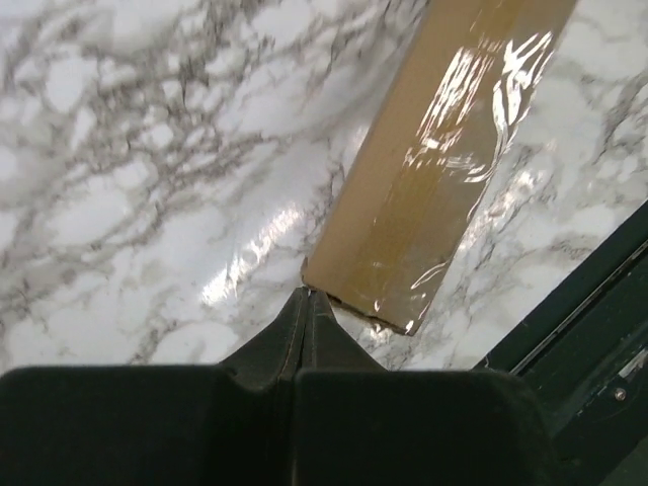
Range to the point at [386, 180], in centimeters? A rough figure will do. 18 cm or so.
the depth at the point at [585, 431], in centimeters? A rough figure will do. Estimated at 37 cm.
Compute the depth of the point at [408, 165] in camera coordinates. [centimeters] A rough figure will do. Roughly 18 cm.
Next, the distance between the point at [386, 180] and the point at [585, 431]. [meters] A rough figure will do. About 0.36 m.
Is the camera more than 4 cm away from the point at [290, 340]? Yes.
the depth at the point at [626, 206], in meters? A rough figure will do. It's roughly 0.37 m from the lens.
